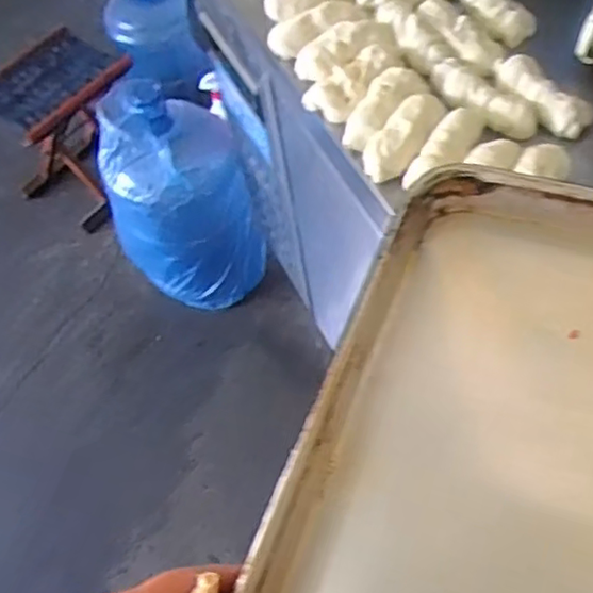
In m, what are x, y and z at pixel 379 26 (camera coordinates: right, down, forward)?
(0.096, -0.301, 0.798)

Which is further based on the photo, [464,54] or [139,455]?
[139,455]

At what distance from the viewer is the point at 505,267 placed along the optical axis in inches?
15.77

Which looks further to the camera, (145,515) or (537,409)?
(145,515)

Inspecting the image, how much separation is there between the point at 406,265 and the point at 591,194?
11.9cm

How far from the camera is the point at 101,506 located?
1.415m

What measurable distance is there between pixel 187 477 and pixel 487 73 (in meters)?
1.023

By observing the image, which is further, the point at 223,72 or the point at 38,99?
the point at 38,99

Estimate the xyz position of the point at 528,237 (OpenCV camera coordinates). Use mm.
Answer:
(142, -35, 408)

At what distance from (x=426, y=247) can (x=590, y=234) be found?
99mm

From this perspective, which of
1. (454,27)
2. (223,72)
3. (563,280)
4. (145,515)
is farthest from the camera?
(145,515)

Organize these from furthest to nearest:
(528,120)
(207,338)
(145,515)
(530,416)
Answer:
(207,338) → (145,515) → (528,120) → (530,416)

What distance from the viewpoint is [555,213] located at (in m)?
0.406

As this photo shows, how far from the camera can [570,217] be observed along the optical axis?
40.3 centimetres

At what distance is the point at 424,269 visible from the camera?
16.27 inches

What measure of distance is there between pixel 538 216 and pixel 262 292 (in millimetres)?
1304

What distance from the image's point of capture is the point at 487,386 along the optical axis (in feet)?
1.192

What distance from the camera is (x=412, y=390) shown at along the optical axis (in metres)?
0.362

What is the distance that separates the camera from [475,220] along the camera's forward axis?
423mm

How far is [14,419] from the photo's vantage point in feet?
5.064

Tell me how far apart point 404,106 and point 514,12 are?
211 mm

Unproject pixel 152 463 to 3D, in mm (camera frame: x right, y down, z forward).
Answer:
(-306, 361, 1448)

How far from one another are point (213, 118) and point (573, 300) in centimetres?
116.1
